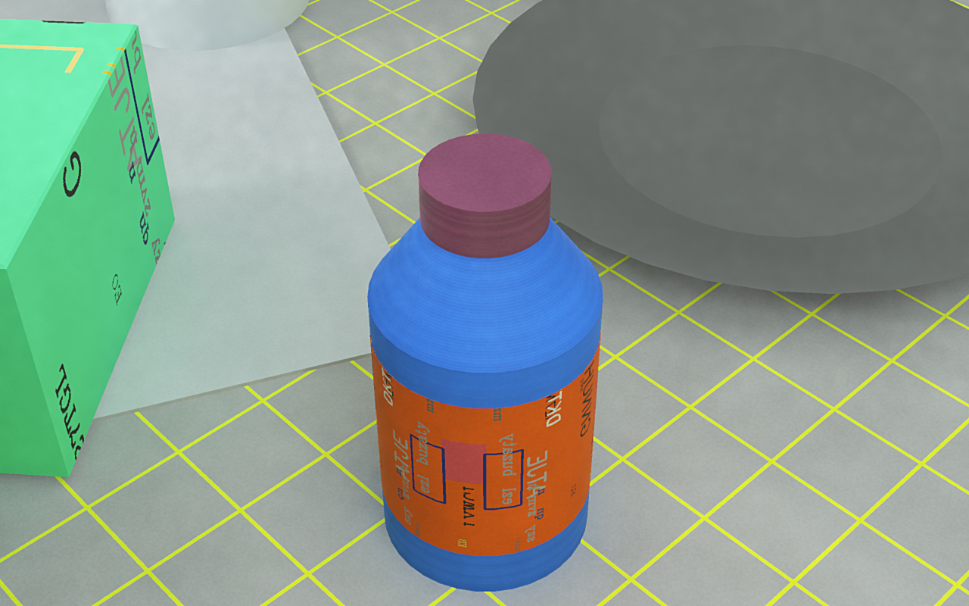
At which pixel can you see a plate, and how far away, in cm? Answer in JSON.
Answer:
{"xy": [749, 134], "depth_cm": 51.6}

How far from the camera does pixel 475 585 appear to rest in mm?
361

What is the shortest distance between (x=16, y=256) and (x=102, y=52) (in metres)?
0.095

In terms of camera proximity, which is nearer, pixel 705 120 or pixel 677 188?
pixel 677 188

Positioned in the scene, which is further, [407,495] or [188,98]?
[188,98]

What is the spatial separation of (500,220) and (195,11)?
0.990 ft

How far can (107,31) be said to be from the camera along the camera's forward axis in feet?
1.396

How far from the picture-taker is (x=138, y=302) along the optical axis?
1.460 ft

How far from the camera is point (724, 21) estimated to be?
0.571m

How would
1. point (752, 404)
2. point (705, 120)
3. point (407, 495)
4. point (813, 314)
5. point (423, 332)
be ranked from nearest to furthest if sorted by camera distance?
point (423, 332) → point (407, 495) → point (752, 404) → point (813, 314) → point (705, 120)

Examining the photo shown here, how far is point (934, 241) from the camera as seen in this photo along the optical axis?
0.454 metres

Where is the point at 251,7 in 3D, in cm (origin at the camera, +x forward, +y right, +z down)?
(56.4, -9.6, -12.1)

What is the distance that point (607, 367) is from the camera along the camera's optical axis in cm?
42.7

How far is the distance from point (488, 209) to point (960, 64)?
31.2cm

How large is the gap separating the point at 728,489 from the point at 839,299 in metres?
0.095

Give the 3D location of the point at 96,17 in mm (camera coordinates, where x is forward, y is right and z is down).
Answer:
(589, -167, -122)

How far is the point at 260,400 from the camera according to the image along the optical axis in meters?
0.417

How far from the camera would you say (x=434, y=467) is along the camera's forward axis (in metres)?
0.335
